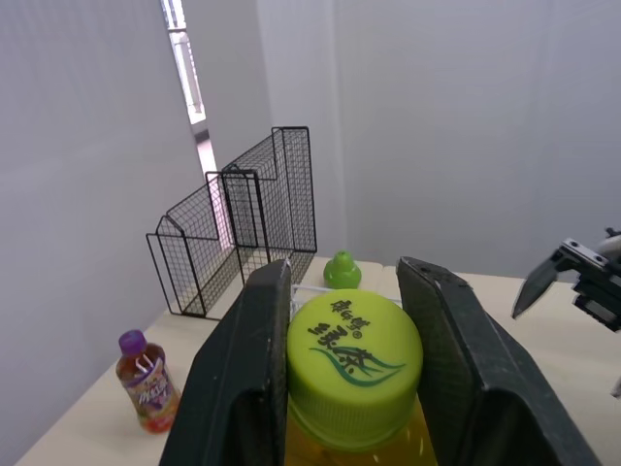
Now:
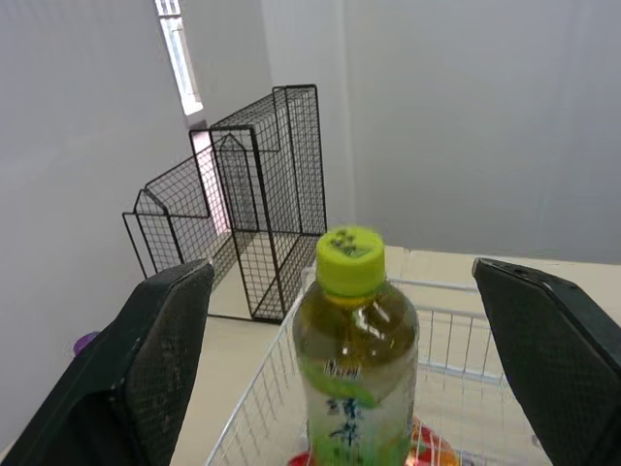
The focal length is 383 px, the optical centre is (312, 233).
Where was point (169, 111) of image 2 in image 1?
[181, 142]
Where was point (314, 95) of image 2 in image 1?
[307, 135]
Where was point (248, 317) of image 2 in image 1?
hidden
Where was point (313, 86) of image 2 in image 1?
[306, 128]
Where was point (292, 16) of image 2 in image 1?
[289, 60]
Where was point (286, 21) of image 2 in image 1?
[284, 65]
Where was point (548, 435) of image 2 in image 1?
on the gripper
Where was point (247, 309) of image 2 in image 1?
hidden
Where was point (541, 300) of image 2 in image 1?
on the gripper
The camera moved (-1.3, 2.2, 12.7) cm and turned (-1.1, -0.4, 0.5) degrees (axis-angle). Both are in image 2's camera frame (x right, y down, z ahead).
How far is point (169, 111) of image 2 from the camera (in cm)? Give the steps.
Match in image 1: (181, 142)
Lens distortion: small
Corrected for the turn = (181, 142) rotated by (1.1, 0.4, -0.5) degrees = (183, 136)
Disparity in y = 136 - 111 = 25 px
Pixels from centre = 136 - 233 = -97 px
Depth = (focal length · move down - pixels from centre · move ahead) / disparity = (383 · 2.2 - (-97) · 12.7) / 25 = (842.6 - (-1231.9)) / 25 = 2074.5 / 25 = 83.0 cm
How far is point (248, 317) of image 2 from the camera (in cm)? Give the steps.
Match in image 1: hidden, so can't triangulate
Estimated depth ≈ 58.7 cm
